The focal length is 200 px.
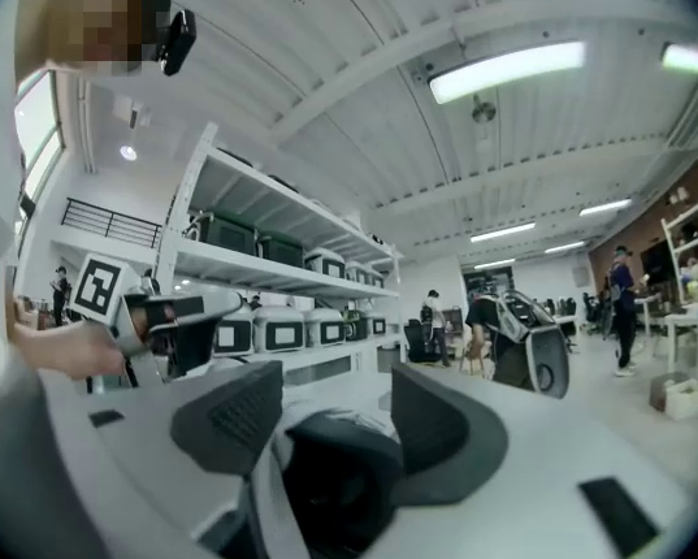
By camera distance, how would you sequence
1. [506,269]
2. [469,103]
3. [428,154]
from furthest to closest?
[506,269], [428,154], [469,103]

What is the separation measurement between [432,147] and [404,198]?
3.302 ft

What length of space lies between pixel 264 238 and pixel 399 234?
11.812 feet

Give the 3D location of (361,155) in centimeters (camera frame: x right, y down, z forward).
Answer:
(16.0, -139.1, 195.7)

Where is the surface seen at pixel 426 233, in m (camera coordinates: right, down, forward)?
(1.721, -0.993, 4.090)

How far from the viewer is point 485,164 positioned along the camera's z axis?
6.498 ft

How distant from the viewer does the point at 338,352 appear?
108.0 centimetres

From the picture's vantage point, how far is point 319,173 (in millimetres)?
1992

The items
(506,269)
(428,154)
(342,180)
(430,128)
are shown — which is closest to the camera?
(430,128)

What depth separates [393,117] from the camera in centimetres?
147.0

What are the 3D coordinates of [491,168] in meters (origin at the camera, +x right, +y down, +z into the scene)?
(1.900, -1.412, 2.032)

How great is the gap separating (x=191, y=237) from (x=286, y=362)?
691 millimetres

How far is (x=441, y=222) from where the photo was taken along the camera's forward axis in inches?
140.75

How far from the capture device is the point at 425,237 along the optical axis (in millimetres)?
4300

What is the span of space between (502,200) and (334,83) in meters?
3.14

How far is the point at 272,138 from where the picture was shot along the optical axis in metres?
1.47

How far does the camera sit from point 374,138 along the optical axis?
1.72 metres

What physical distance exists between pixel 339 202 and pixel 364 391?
220.5cm

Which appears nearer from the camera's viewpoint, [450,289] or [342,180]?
[342,180]

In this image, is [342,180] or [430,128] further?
[342,180]

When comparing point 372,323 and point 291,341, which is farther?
point 372,323

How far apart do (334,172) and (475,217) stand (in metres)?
2.83

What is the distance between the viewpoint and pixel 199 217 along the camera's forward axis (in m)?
0.68
